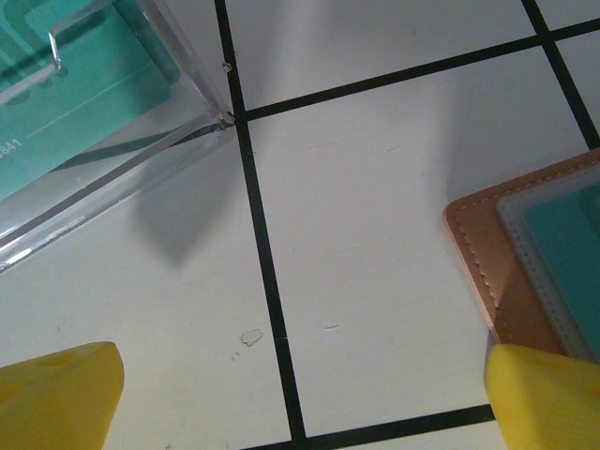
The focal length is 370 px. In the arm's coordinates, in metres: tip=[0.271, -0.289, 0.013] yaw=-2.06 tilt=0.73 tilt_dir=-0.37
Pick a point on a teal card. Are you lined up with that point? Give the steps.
Teal card: pixel (109, 82)
Where the gripper would land if it went straight down: (306, 359)
Gap right in the image: about -0.057 m
Gap up in the image: about 0.077 m
Image right, in the arm's axes = (cos(yaw), sin(yaw)) = (cos(-2.06), sin(-2.06)) = (-0.470, -0.883)
Image up, in the arm's axes = (-sin(yaw), cos(yaw)) = (0.883, -0.470)
Move = gap right * image right + gap up * image up = -0.057 * (-0.470, -0.883) + 0.077 * (0.883, -0.470) = (0.095, 0.014) m
Goal = tip + move = (0.271, -0.289) + (0.095, 0.014) = (0.366, -0.275) m
Length of the move = sqrt(0.095^2 + 0.014^2) = 0.096 m
Lined up (within 0.02 m)? 0.096 >= 0.02, so no
